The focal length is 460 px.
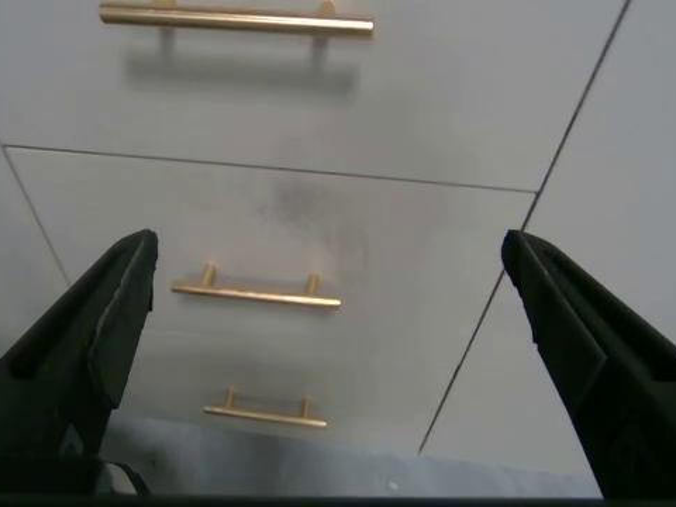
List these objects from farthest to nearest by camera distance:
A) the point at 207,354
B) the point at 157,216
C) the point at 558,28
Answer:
the point at 207,354
the point at 157,216
the point at 558,28

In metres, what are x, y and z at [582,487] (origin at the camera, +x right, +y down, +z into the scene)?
(0.362, 0.350, 0.713)

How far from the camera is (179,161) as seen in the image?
334mm

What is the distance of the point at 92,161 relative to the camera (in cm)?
33.5

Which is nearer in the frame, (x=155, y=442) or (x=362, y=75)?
(x=362, y=75)

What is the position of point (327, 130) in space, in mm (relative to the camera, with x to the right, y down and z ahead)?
(-8, -84, 312)

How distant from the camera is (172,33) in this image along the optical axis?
266 millimetres

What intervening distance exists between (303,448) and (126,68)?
2.004 feet

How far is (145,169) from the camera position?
1.112 ft

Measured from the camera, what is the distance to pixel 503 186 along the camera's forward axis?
343mm

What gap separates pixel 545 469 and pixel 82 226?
718 millimetres

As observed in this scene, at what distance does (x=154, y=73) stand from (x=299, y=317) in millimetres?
270

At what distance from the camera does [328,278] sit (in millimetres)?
422

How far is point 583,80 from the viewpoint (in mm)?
283

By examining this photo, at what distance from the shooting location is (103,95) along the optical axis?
0.969 ft

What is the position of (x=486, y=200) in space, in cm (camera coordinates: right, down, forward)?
(11.0, -4.0, 35.2)

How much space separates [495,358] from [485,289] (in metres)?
0.120

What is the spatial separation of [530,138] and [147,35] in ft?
0.825

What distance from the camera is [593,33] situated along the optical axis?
26.2 centimetres

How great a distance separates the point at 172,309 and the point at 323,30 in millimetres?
334

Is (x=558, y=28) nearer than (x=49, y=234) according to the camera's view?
Yes

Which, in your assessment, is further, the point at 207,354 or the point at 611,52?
the point at 207,354

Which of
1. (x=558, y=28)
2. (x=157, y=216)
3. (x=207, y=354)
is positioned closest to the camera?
(x=558, y=28)
